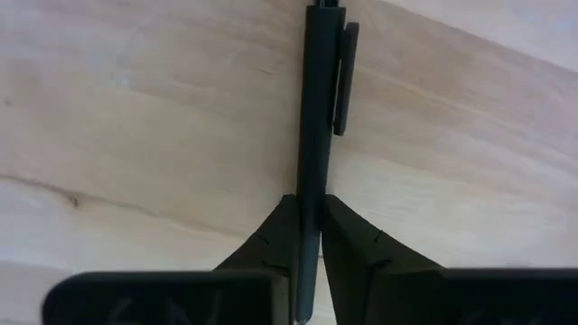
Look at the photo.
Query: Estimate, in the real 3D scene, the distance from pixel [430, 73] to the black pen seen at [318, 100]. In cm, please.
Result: I'd say 3.4 cm.
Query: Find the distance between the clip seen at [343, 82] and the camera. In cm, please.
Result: Somewhere near 8.3 cm.
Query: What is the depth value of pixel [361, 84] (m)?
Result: 0.086 m.
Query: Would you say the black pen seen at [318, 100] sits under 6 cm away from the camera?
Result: No.
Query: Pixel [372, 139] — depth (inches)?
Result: Maybe 3.7 in.
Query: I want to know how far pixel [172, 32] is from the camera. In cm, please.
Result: Roughly 7.6 cm.
